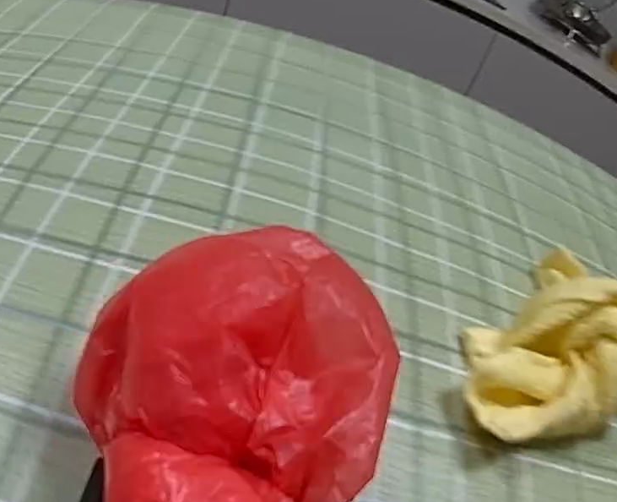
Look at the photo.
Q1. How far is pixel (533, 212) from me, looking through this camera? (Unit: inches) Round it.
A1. It's roughly 14 inches from the lens.

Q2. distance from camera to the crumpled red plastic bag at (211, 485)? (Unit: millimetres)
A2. The crumpled red plastic bag at (211, 485) sits about 82 millimetres away.

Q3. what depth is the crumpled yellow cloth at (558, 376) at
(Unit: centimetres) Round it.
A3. Depth: 21 centimetres.

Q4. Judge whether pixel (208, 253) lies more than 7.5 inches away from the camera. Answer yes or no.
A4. no

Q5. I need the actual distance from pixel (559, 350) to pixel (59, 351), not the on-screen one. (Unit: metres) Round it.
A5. 0.21 metres

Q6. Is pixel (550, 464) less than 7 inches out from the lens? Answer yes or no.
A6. no

